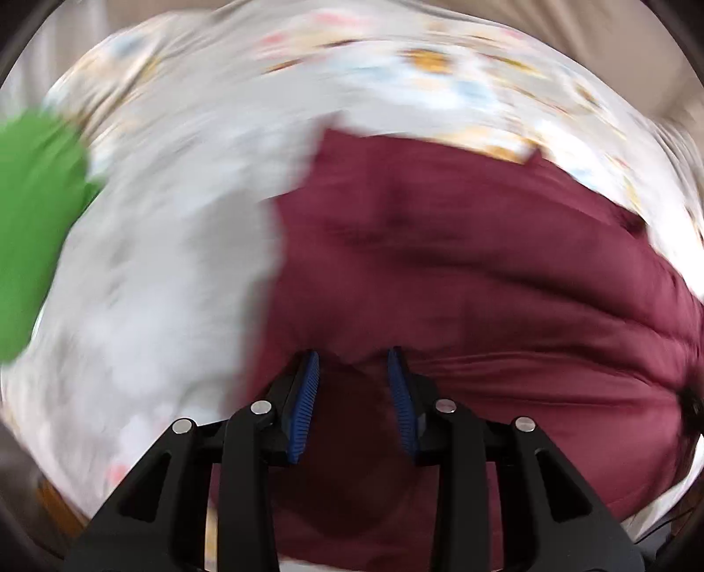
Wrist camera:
Q: Can you tell how far the pale bedspread at pixel (185, 273) is from the camera? Reply in plain English.
A: I'd estimate 18 centimeters.
Q: Where along the depth axis is the jacket at pixel (462, 273), counting from the camera? Reply in plain English.
A: That's 14 centimeters.
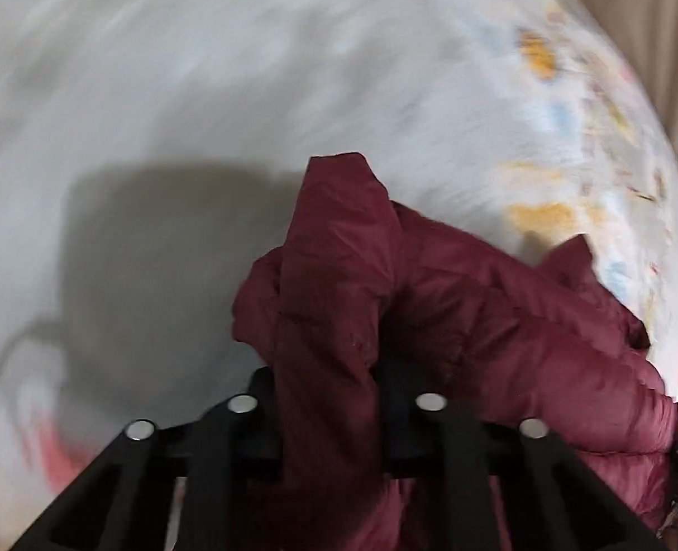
Q: Can you tell how far the spot at (287, 519) is from the camera? Reply in plain English.
A: I'd estimate 7 centimeters.
Q: Where along the depth axis is the spot at (548, 33), counting from the camera? Reply in plain English.
A: That's 29 centimeters.
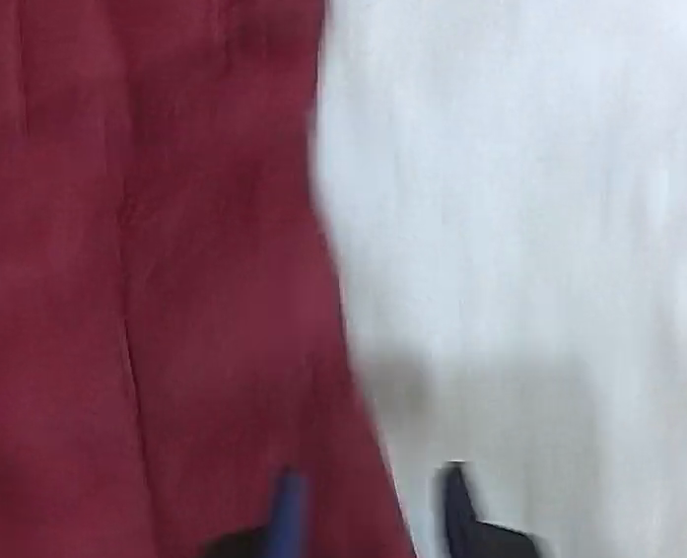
Q: Can you tell how far the jacket at pixel (9, 285) is from the camera? Reply in plain English.
A: I'd estimate 24 centimeters.
Q: Where along the depth axis is the spot at (504, 452), counting from the camera? Reply in plain English.
A: That's 19 centimeters.
